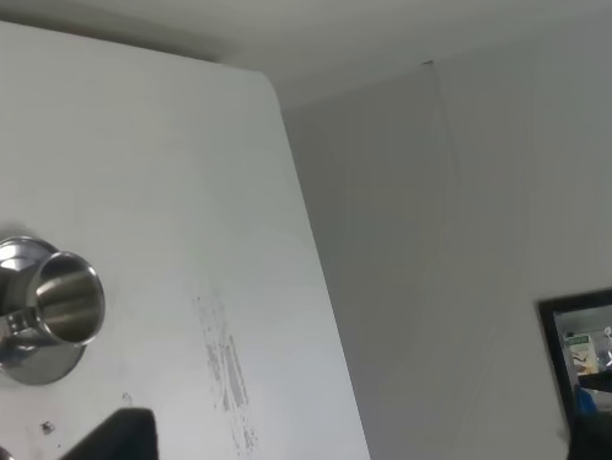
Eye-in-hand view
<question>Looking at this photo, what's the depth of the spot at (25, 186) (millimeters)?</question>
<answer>507 millimeters</answer>
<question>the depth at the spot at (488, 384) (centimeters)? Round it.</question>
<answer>144 centimeters</answer>
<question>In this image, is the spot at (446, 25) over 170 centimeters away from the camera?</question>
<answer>no</answer>
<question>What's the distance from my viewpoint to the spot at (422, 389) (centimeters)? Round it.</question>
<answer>148 centimeters</answer>
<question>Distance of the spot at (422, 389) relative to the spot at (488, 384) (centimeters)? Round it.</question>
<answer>13 centimeters</answer>
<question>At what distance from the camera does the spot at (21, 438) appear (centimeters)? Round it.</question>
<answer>46 centimeters</answer>
